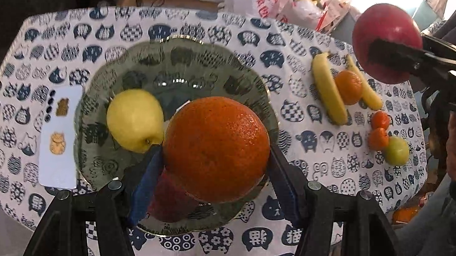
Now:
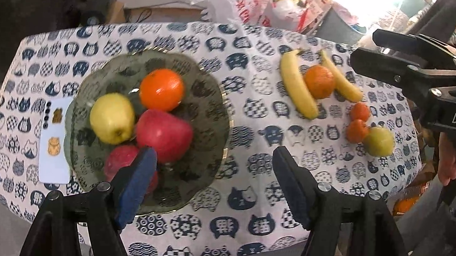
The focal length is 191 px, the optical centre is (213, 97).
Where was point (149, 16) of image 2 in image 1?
[161, 5]
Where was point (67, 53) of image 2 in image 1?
[76, 36]
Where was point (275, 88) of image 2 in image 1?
[308, 91]
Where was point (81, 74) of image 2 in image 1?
[93, 60]
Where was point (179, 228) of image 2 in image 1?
[209, 242]
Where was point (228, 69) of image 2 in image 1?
[264, 67]
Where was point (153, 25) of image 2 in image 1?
[179, 11]
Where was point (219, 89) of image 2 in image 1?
[261, 88]
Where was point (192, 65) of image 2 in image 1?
[227, 58]
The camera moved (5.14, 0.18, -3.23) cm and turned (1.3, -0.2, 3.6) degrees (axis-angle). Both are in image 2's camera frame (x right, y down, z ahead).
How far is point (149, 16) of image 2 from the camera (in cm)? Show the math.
Match in image 1: (161, 5)
Lens distortion: too large to triangulate
Estimated depth ≈ 87.8 cm
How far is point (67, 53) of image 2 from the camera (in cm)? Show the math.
Match in image 1: (76, 36)
Lens distortion: too large to triangulate
Estimated depth ≈ 30.9 cm
